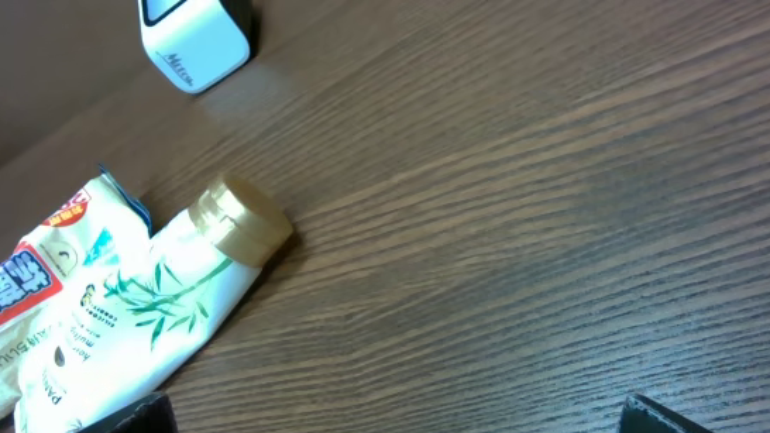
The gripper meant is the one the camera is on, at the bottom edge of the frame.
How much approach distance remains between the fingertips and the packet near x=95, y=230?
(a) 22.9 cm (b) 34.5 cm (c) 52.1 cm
(a)

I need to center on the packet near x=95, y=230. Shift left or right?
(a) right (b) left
(b)

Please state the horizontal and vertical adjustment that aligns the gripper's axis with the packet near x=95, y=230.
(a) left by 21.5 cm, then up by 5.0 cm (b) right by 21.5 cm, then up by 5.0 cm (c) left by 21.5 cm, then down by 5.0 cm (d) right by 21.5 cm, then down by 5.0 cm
(c)

